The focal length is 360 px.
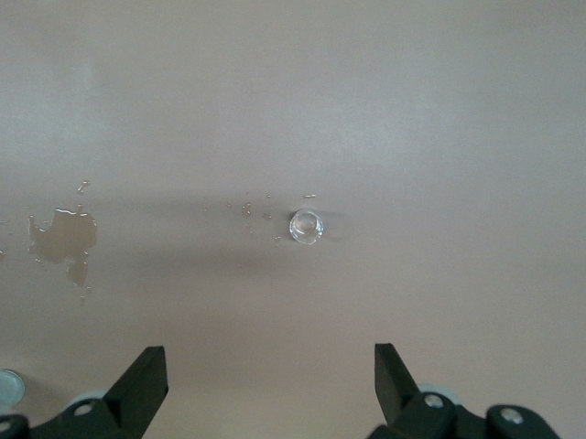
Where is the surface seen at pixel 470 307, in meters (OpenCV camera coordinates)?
(0.317, 0.157, 0.637)

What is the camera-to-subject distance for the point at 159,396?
0.485 ft

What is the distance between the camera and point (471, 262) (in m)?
0.623

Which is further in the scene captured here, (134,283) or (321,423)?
(321,423)

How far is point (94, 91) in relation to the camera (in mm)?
575

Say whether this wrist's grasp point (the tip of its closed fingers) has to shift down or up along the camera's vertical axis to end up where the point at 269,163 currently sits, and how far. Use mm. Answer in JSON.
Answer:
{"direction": "up", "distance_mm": 157}

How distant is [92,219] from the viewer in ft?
2.002

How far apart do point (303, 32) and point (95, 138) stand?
384mm

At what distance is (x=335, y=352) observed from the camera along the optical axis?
25.66 inches

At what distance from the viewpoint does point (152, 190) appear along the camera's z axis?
60.2cm

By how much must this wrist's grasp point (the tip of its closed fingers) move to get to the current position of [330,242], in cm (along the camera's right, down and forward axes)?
(7.3, -2.2, 45.4)

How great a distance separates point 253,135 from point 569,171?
1.771 ft

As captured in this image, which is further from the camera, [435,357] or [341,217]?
[435,357]

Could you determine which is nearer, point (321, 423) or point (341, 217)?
point (341, 217)

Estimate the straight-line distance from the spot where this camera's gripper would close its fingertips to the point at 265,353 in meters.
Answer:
0.524

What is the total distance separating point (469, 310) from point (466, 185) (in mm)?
228

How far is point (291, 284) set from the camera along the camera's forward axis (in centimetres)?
63.0

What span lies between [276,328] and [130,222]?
318 mm

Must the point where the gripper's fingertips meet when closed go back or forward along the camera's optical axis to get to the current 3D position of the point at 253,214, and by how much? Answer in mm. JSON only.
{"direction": "forward", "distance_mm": 445}

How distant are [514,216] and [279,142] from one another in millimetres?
424

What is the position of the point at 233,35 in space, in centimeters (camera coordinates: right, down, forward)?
(-9.7, -29.6, 56.1)

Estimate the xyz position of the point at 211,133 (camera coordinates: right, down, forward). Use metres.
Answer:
(-0.139, -0.144, 0.586)

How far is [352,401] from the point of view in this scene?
0.668 metres

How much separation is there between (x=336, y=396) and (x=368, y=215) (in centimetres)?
35.0

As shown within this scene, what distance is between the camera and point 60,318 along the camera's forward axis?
2.104 ft
